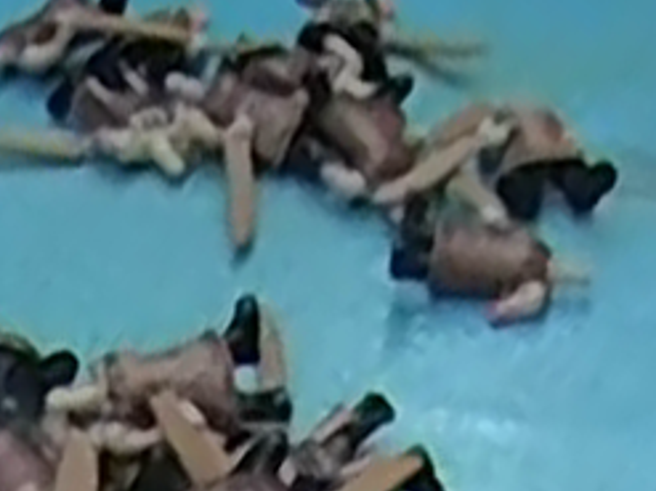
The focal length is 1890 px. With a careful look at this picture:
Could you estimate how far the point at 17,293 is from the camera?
586 millimetres

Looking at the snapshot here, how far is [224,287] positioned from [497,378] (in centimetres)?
9.1

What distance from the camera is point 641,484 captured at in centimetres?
51.6

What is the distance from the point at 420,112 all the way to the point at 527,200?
68mm

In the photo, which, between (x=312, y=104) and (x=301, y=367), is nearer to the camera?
(x=301, y=367)

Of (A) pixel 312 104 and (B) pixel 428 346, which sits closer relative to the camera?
(B) pixel 428 346

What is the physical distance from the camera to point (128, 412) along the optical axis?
19.14 inches

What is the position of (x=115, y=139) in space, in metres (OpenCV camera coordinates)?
(-0.071, -0.035, 0.628)

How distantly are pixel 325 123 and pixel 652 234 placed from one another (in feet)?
0.367

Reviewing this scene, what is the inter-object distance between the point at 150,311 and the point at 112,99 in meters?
0.092

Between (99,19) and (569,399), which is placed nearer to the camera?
(569,399)

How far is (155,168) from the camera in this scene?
0.625 metres

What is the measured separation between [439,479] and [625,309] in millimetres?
100

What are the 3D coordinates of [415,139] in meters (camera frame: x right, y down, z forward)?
(0.029, -0.035, 0.616)

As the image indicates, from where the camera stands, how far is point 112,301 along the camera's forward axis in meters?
0.580

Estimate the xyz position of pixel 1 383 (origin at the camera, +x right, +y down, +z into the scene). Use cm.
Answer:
(-8.9, 3.7, 51.3)

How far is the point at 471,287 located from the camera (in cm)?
57.2

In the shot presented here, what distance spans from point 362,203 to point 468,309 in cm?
5.6

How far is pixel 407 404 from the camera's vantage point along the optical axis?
0.529m

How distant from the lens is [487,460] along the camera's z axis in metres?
0.516

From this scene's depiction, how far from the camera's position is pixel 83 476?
18.84 inches
